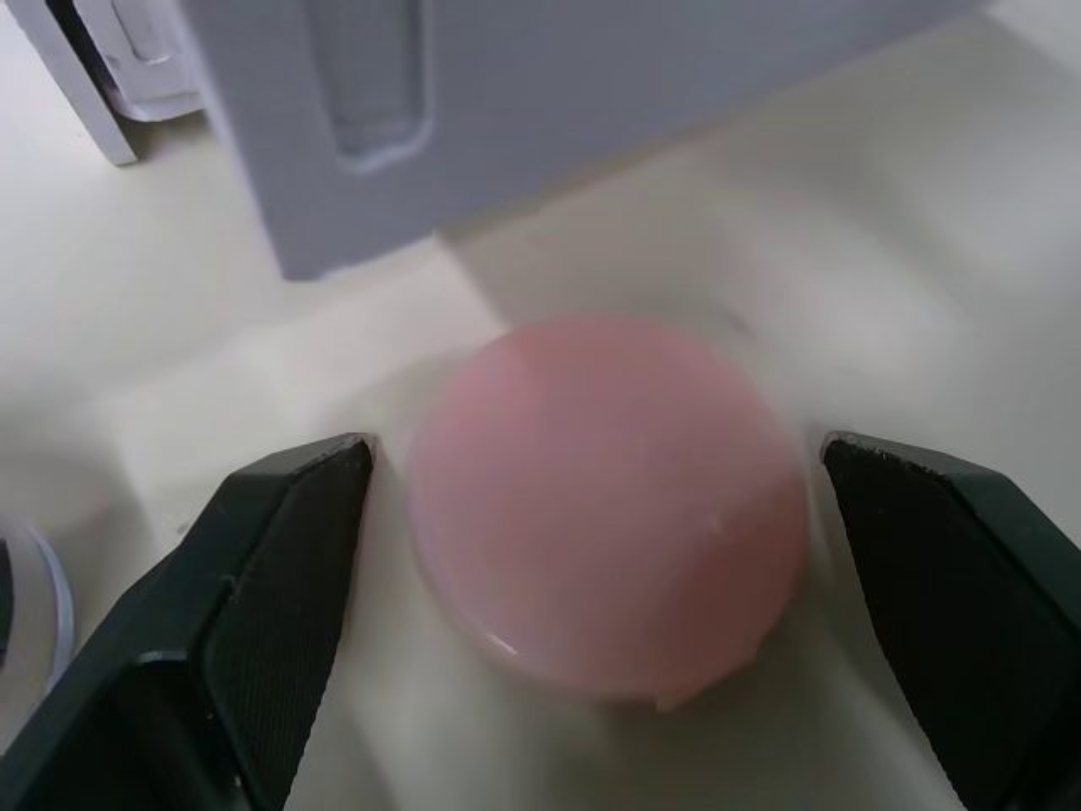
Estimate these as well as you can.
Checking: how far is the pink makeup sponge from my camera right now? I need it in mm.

86 mm

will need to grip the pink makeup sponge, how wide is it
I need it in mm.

53 mm

